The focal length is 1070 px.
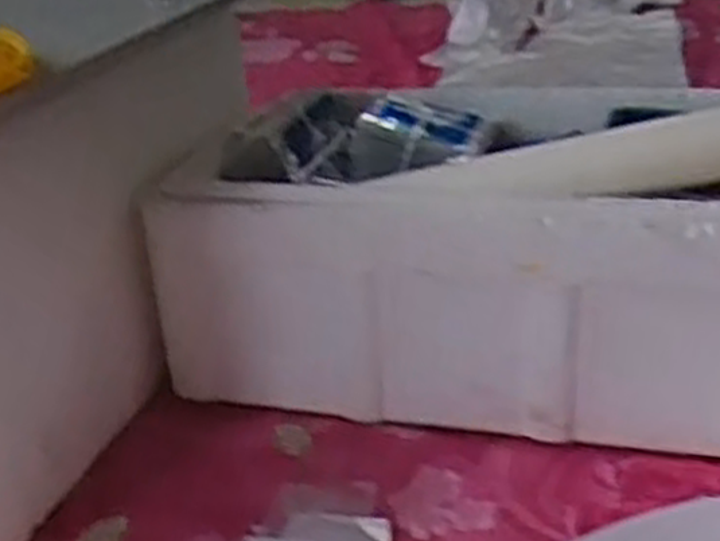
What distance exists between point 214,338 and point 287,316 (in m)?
0.06

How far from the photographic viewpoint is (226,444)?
66.4 cm

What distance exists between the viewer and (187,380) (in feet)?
2.30

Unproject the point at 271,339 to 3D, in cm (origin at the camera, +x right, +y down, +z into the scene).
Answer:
(-5.5, 4.3, 66.5)

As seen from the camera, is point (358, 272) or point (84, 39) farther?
point (84, 39)

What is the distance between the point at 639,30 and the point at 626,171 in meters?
0.96

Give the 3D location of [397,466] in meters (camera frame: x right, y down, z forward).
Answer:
(0.022, 0.117, 0.634)

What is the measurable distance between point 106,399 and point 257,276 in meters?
0.12

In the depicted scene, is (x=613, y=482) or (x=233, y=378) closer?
(x=613, y=482)

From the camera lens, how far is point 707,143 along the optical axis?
61.2 centimetres

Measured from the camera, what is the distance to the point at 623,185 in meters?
0.61

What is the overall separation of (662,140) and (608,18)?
39.73 inches

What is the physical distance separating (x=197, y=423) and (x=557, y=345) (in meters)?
0.24

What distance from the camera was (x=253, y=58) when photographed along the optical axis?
157.3 centimetres

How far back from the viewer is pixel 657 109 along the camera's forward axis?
76.7 cm

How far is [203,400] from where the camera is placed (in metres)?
0.70

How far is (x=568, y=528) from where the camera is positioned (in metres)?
0.58

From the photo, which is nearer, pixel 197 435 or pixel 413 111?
pixel 197 435

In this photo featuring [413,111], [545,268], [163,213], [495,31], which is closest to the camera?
[545,268]

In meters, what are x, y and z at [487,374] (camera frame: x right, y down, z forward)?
(0.076, 0.062, 0.636)

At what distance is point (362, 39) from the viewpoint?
1.57 metres

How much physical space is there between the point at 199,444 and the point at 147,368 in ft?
0.21

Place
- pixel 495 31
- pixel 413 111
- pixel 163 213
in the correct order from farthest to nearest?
pixel 495 31
pixel 413 111
pixel 163 213
